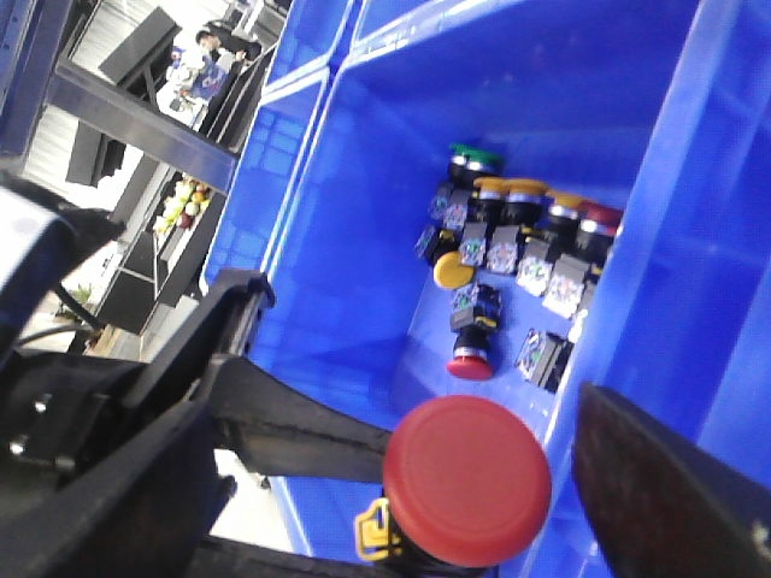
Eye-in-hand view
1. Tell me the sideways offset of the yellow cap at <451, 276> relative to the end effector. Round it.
Roughly 6 cm right for the yellow cap at <451, 276>.
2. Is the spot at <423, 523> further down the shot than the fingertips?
Yes.
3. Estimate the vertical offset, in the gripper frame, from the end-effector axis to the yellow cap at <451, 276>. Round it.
The up/down offset of the yellow cap at <451, 276> from the tool axis, in gripper coordinates, is 12 cm down.
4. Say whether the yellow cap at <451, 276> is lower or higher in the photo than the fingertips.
In the photo, the yellow cap at <451, 276> appears higher than the fingertips.
